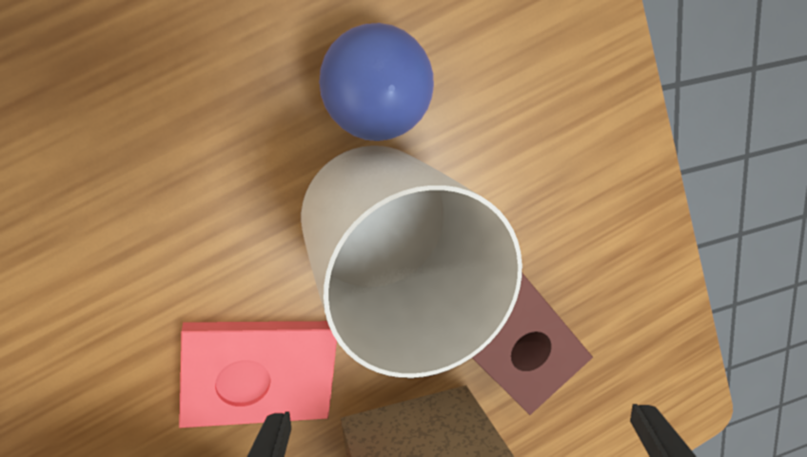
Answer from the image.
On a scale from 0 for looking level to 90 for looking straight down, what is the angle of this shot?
65°

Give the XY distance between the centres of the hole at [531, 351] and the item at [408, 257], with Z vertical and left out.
9.6 cm

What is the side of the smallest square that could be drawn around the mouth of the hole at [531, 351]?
2.2 cm

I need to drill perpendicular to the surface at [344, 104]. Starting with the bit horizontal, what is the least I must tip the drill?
40°

